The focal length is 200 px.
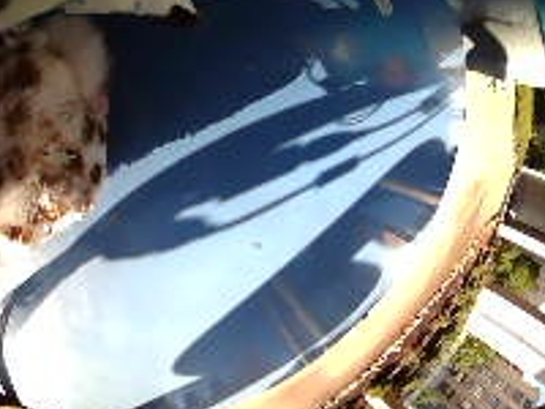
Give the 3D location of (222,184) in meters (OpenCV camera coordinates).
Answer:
(-0.033, -0.013, 0.133)

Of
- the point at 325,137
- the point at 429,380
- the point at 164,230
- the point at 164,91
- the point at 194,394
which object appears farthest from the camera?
the point at 429,380

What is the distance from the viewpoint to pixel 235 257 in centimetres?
15.5

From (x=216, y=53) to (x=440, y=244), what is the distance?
127.57 inches

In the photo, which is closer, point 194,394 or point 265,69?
point 265,69

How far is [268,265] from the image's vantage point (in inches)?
6.74

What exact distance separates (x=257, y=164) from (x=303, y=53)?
0.087m

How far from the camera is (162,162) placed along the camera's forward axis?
0.113m

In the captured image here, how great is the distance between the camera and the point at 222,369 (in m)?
0.192

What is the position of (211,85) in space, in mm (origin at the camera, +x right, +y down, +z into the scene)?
(-37, -70, 110)

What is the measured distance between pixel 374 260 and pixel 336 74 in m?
0.224

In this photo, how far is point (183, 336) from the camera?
0.512 ft

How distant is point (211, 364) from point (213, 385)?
2.27 inches

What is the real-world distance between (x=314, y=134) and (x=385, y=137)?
90 millimetres

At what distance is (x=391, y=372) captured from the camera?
329.3 centimetres

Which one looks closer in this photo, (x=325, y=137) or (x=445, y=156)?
(x=325, y=137)

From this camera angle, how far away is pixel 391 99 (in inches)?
6.84

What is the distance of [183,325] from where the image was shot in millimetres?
153

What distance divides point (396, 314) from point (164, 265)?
323.0cm

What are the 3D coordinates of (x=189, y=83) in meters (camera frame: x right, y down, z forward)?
(-0.048, -0.070, 0.105)

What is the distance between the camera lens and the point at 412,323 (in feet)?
10.460

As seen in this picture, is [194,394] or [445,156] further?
[445,156]

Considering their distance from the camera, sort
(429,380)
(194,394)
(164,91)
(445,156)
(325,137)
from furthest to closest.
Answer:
1. (429,380)
2. (445,156)
3. (194,394)
4. (325,137)
5. (164,91)
